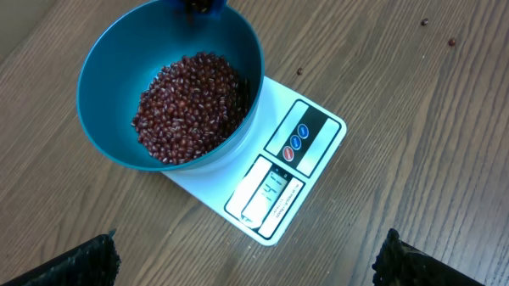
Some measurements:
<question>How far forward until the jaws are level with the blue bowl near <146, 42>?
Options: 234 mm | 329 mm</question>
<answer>234 mm</answer>
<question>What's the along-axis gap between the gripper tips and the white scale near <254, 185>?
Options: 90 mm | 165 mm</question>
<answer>165 mm</answer>
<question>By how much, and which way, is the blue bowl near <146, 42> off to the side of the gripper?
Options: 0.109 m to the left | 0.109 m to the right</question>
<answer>0.109 m to the left</answer>
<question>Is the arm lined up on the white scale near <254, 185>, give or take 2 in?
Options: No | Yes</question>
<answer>No</answer>
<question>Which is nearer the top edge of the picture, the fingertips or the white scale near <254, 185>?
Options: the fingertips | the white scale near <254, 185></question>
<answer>the white scale near <254, 185></answer>
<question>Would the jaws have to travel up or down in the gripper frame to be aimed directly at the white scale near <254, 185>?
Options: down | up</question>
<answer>down</answer>
